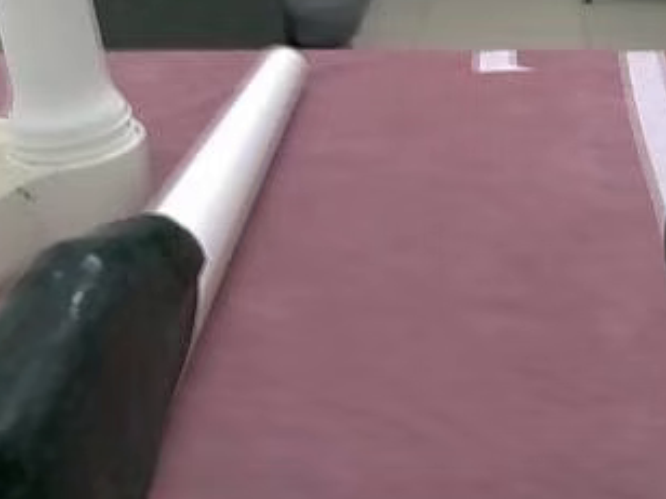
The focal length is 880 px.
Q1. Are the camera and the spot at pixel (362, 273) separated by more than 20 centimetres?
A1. yes

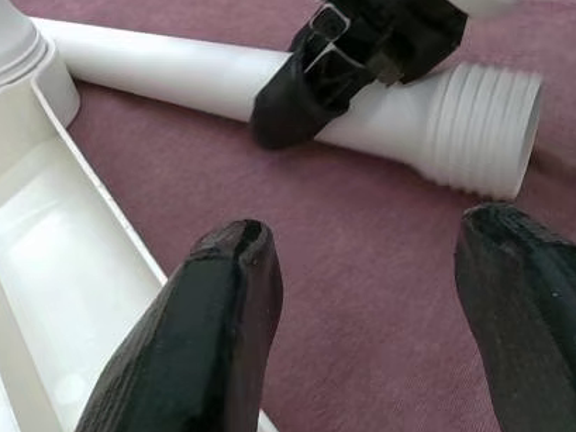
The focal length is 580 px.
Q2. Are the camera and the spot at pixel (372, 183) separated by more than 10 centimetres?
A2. yes

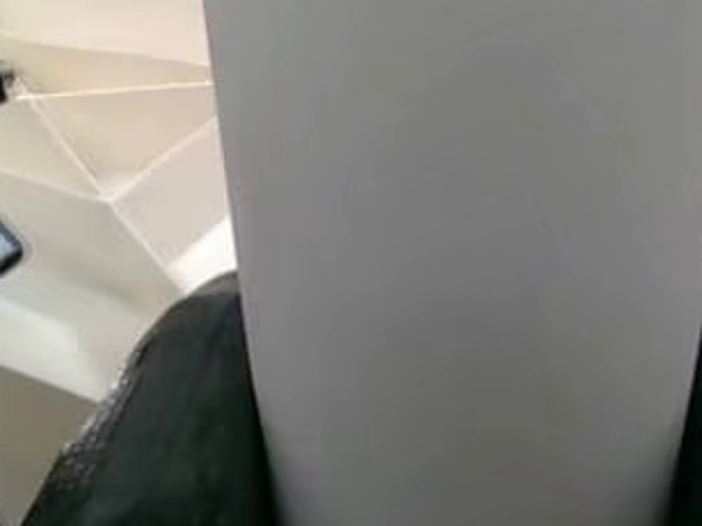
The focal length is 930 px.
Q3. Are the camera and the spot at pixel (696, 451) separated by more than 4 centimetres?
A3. yes

